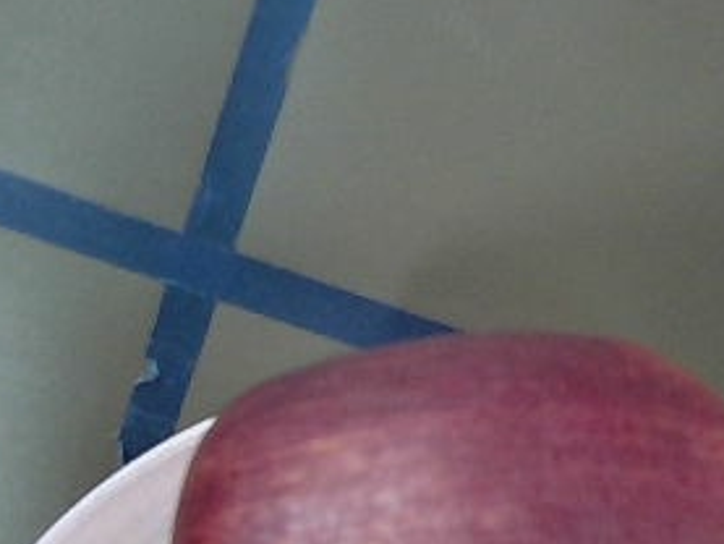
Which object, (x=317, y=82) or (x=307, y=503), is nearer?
(x=307, y=503)

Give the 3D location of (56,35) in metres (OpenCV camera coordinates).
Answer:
(-0.054, -0.041, 0.222)

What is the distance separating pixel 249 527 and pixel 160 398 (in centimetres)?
10.7

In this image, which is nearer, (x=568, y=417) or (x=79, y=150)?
(x=568, y=417)

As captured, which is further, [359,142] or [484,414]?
[359,142]

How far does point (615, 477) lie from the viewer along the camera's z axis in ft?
0.42

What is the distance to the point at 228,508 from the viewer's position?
5.29 inches

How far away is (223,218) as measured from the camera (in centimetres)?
22.8

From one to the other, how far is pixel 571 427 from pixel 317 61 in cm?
11.1

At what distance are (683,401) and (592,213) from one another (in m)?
0.09

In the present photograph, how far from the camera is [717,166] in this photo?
0.23 metres

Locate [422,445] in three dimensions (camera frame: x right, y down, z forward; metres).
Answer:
(0.007, 0.019, 0.132)

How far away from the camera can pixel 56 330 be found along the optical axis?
232 millimetres

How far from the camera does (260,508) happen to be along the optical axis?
0.13 meters

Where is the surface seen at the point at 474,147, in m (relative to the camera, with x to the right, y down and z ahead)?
(0.021, -0.022, 0.226)

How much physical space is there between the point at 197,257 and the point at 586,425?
11.4 cm

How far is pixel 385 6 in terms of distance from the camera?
22.1 centimetres

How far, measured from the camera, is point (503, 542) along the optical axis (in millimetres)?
123

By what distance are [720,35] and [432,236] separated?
0.06m

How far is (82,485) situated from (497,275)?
0.09m

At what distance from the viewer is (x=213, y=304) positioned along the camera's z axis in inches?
9.11
